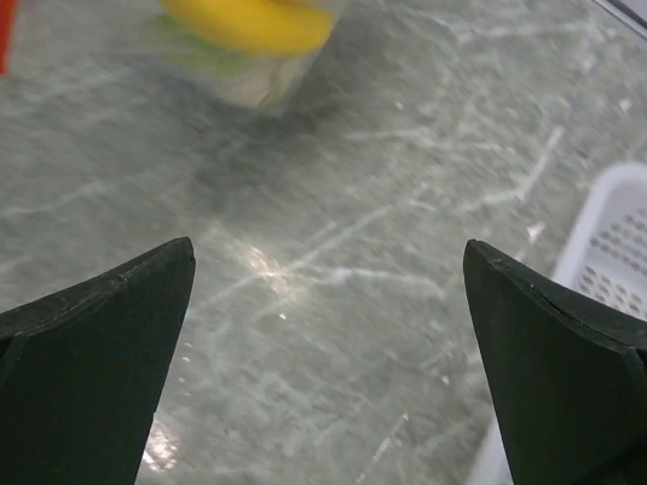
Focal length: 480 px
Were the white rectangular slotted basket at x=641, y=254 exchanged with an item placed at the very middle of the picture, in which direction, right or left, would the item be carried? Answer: Right
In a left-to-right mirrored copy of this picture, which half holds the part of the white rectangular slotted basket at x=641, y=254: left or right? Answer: Left
